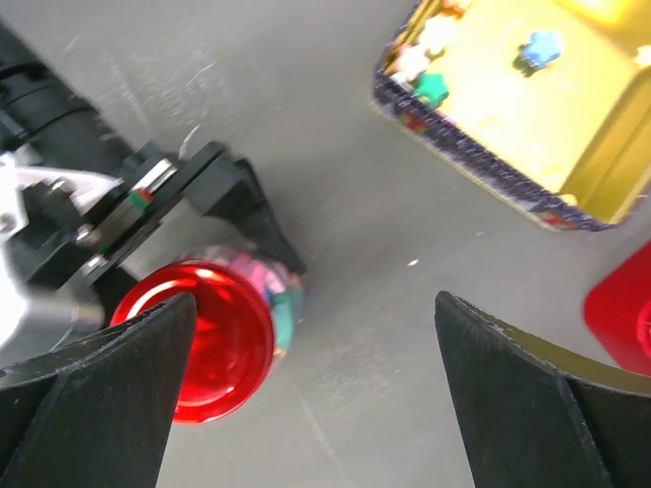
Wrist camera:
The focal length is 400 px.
<question>Would the gripper still be short of the yellow tray at (478, 153) after advancing 20 centimeters in the direction it points? (Y/N)</question>
<answer>N</answer>
<question>What's the distance between the gripper's fingertips and the jar at (209, 341) in cm? Answer in a sentence.</question>
<answer>It measures 4.6 centimeters.</answer>
<question>Is it a move to the right to line the TCP up with the yellow tray at (478, 153)? (Y/N)</question>
<answer>Y</answer>
